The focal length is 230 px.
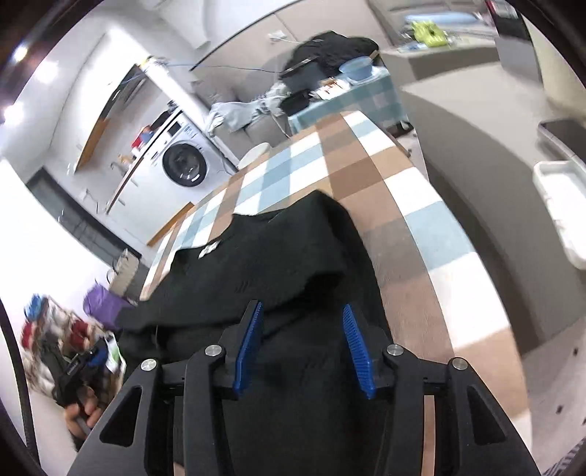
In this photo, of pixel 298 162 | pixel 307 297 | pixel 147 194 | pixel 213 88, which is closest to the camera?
pixel 307 297

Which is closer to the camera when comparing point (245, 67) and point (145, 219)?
point (245, 67)

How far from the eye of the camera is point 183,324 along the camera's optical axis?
0.789 feet

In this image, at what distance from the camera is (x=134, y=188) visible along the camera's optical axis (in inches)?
80.88

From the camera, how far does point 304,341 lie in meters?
0.163

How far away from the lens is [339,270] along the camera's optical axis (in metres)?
0.167

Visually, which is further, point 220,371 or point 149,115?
point 149,115

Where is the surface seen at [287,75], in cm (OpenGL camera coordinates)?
(-9.7, 103.2, -100.4)

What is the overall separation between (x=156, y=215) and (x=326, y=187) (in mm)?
2898

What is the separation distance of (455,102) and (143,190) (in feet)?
9.514

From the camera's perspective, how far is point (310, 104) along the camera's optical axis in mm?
986

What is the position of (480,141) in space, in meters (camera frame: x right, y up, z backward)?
(0.163, 0.103, -0.140)

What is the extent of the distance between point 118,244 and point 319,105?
121.63 inches

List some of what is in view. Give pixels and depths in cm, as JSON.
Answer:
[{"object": "checked tablecloth", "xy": [366, 176], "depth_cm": 27.8}]

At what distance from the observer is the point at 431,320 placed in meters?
0.146

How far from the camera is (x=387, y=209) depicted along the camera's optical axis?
22.9cm

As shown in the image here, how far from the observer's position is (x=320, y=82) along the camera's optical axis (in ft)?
3.127

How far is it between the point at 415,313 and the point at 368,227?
10.7 centimetres
